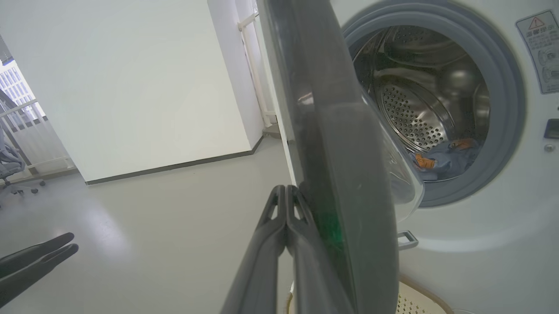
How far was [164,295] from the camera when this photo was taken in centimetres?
74.9

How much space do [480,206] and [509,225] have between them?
40 mm

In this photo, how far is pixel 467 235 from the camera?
0.329 meters

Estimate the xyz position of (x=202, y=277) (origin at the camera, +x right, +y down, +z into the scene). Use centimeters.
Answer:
(-27.3, 37.6, 79.1)

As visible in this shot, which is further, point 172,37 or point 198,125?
point 198,125

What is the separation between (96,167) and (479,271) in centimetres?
272.1

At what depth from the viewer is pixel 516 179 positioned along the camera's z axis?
0.253 metres

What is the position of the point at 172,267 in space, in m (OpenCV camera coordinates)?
(-0.424, 0.379, 0.877)

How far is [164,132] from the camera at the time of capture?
6.101 feet

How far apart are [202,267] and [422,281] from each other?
730mm

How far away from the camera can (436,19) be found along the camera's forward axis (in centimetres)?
24.9

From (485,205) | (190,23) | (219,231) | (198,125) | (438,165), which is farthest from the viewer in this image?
(198,125)

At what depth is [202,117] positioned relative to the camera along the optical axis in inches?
71.14

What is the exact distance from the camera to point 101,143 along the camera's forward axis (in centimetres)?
202.8

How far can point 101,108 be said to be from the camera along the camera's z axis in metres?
1.986

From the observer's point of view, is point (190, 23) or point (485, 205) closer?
point (485, 205)

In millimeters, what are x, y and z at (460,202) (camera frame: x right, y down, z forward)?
(282, 42, 322)

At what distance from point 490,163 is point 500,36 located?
14.9 centimetres

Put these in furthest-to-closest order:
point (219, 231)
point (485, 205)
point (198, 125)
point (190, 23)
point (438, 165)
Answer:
point (198, 125)
point (190, 23)
point (219, 231)
point (438, 165)
point (485, 205)

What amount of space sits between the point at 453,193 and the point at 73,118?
272.5 centimetres

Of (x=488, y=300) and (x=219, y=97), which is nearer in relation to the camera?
(x=488, y=300)

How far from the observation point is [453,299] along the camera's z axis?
0.383 m

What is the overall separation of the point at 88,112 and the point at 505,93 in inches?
107.20
